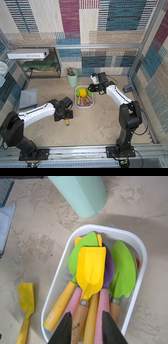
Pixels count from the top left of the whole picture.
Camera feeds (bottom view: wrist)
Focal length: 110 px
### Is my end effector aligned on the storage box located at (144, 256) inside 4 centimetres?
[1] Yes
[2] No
2

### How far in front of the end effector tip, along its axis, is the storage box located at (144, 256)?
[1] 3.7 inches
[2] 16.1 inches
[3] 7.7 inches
1

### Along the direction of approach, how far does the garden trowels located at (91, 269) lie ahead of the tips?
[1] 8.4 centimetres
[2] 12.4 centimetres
2

